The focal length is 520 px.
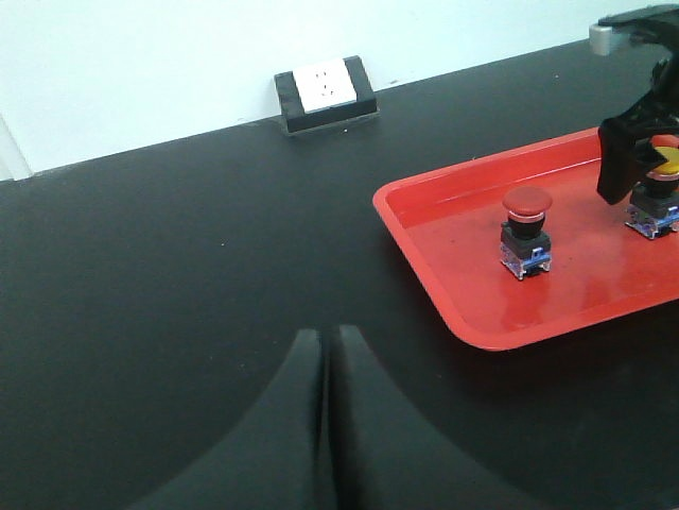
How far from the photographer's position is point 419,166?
669 mm

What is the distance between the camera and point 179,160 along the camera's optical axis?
0.804 metres

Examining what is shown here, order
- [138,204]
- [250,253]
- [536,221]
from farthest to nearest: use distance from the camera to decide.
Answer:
[138,204], [250,253], [536,221]

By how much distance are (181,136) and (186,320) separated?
18.26 inches

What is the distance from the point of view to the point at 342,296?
489mm

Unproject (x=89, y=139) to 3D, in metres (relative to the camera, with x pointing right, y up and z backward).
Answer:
(-0.387, 0.149, -0.851)

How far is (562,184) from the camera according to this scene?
0.576 metres

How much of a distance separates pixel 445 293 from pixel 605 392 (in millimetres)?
128

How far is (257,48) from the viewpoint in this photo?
32.70 inches

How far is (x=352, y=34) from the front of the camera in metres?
0.852

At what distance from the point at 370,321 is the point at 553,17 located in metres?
0.724

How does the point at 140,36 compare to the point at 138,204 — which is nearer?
the point at 138,204

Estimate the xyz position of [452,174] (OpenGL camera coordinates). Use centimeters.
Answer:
(13.6, 6.3, -58.1)

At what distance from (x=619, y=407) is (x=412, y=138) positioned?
0.462 metres

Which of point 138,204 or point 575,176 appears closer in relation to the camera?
point 575,176

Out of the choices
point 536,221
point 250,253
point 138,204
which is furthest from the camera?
point 138,204

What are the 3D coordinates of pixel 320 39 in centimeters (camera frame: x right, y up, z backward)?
(-1.4, 30.8, -84.5)

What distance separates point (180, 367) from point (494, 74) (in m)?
0.693

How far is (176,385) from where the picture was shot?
436mm

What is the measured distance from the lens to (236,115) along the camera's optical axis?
88.1 cm

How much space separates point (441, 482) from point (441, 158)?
63.8 centimetres

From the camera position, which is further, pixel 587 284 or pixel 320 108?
pixel 320 108

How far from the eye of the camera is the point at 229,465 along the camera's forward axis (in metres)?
0.066
